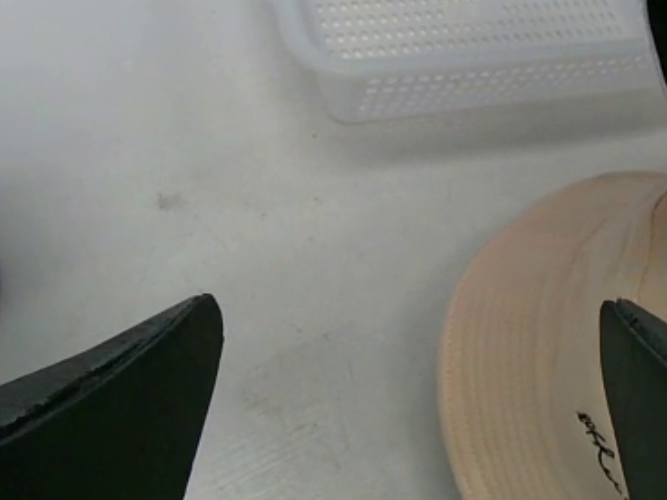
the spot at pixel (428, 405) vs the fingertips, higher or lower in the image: lower
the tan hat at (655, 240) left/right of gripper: right
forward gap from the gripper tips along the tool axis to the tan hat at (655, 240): 7.2 centimetres
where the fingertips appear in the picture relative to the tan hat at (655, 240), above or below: below
